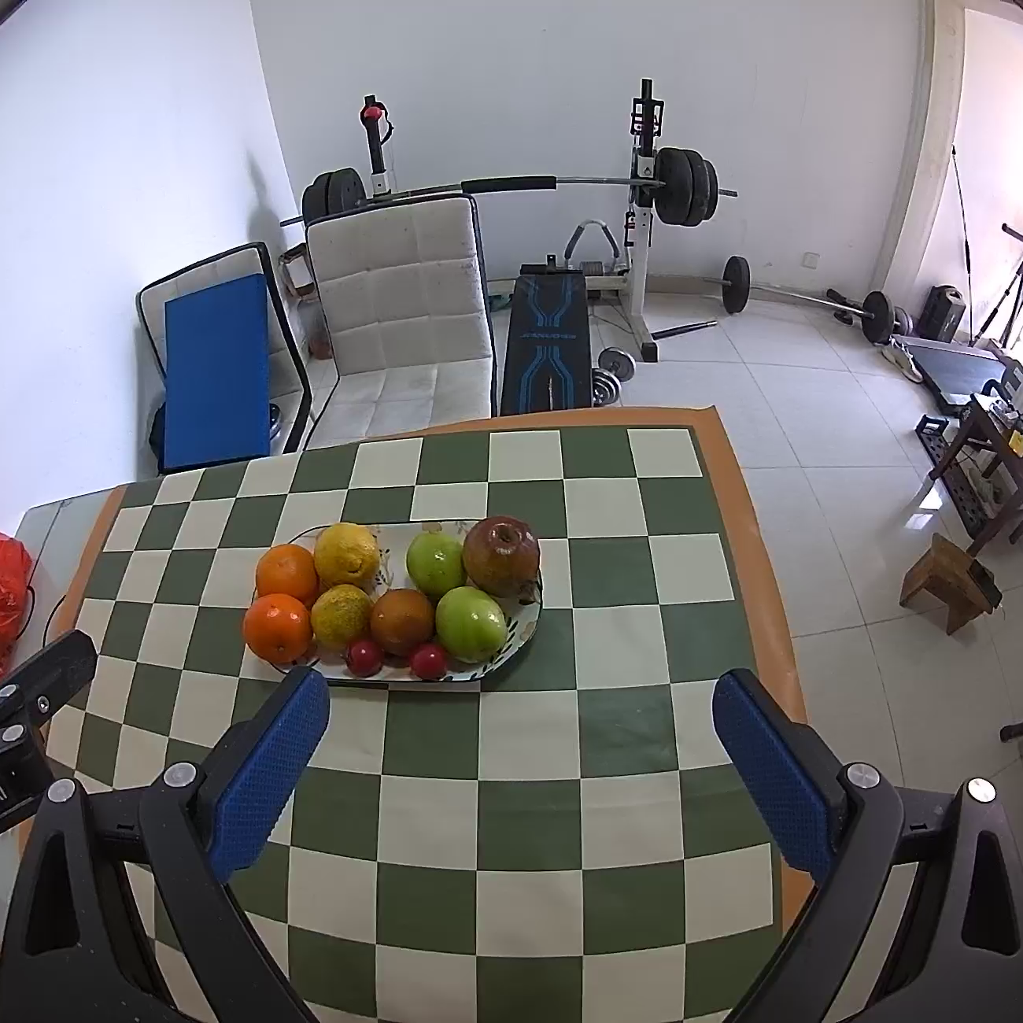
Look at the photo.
If you stood opposite the camera facing the lens, which side is the orange at (275, 623) on, right or left? Right.
To widen the gap between the orange at (275, 623) and the red apple at (503, 548) by nudging only the red apple at (503, 548), which side of the red apple at (503, 548) do you touch, left or right, in the camera's view? Left.
